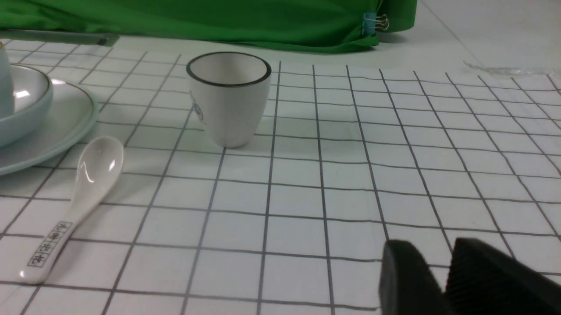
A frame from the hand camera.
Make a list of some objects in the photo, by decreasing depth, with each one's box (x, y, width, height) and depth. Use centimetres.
1. blue binder clip: [362, 13, 27, 22], 62.9 cm
2. light blue plate: [0, 79, 99, 96], 40.9 cm
3. light blue bowl: [0, 64, 53, 83], 39.6 cm
4. white cup: [0, 42, 14, 77], 34.4 cm
5. white cup: [186, 52, 85, 96], 33.9 cm
6. white ceramic spoon: [19, 137, 105, 147], 33.9 cm

